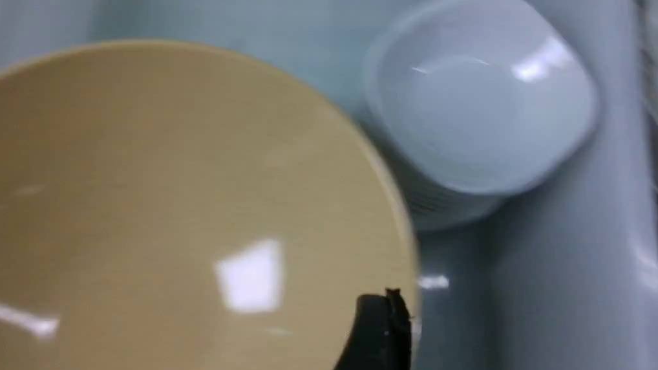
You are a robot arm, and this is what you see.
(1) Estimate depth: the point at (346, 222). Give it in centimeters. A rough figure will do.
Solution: Roughly 27cm
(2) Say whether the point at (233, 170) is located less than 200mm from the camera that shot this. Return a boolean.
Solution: False
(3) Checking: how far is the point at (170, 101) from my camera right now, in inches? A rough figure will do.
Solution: Roughly 11in
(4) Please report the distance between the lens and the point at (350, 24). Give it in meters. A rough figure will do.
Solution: Roughly 0.51m
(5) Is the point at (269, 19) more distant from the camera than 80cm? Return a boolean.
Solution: False
